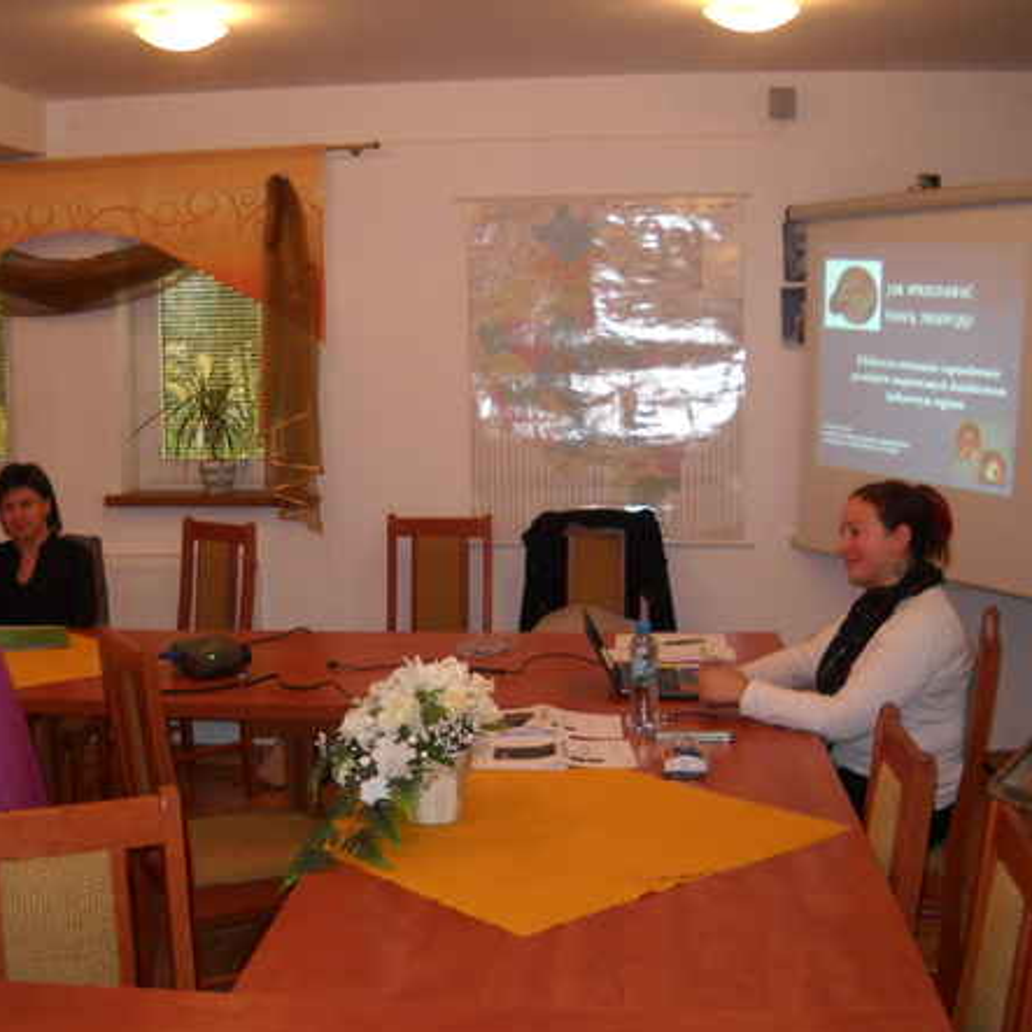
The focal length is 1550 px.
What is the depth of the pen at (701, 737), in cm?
329.0
